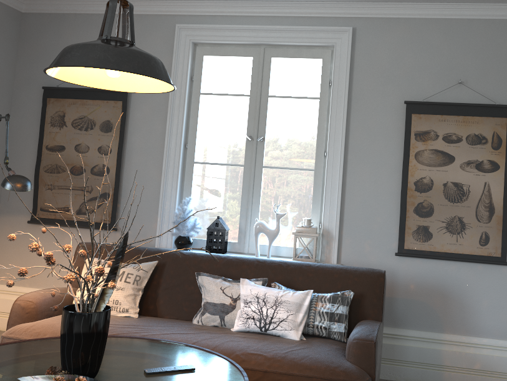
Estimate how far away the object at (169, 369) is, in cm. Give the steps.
Edge pixels: (143, 372), (195, 368)
Actual span ≈ 21.7 cm
Span in the image = √((195 - 143)² + (372 - 368)²) = 52 px
Focal length ≈ 550 px
Distance = focal length · actual span / span in the image = 550 · 21.7 / 52 = 229.5 cm
